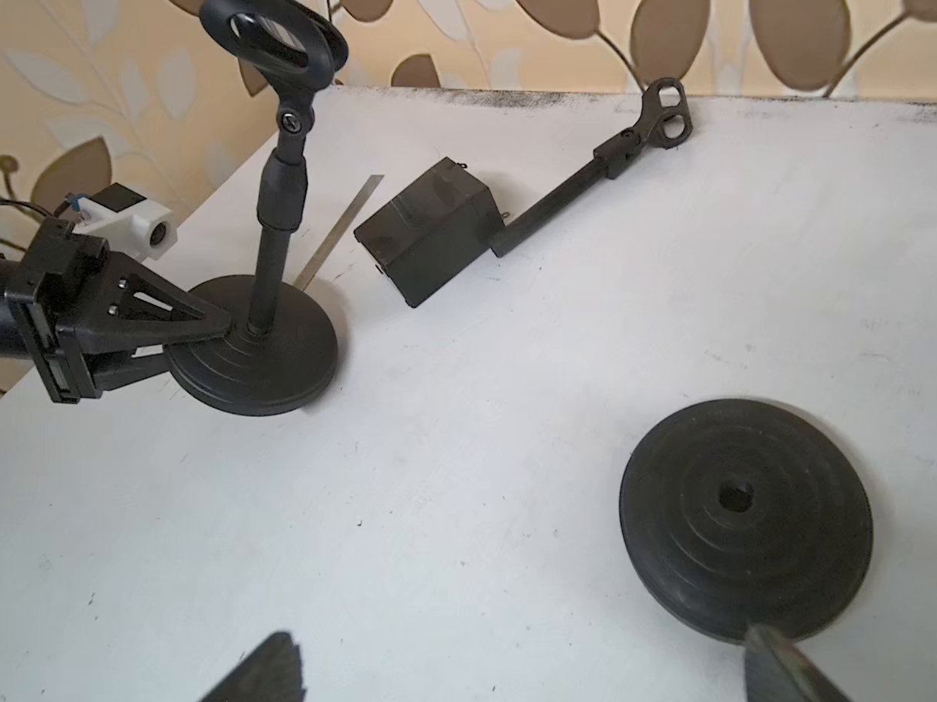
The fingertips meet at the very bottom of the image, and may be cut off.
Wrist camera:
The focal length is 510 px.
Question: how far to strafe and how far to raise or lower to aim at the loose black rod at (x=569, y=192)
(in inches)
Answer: 1.6 inches right / 1.0 inches up.

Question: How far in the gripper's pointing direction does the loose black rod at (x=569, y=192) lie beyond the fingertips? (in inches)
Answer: 14.3 inches.

